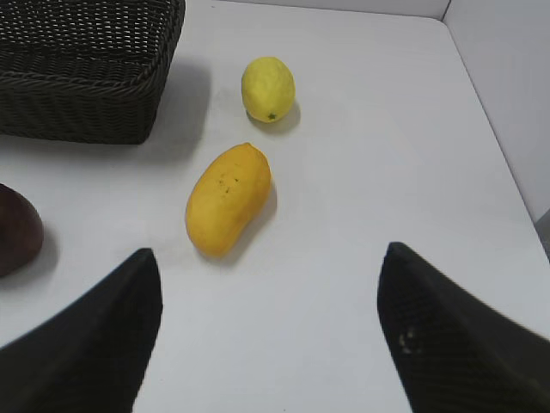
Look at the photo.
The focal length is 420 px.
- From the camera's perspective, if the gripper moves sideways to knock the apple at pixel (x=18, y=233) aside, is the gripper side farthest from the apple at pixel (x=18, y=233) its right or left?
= right
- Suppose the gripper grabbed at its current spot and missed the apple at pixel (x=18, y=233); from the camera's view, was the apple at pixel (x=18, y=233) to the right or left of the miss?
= left
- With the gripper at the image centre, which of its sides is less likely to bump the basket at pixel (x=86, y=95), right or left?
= right
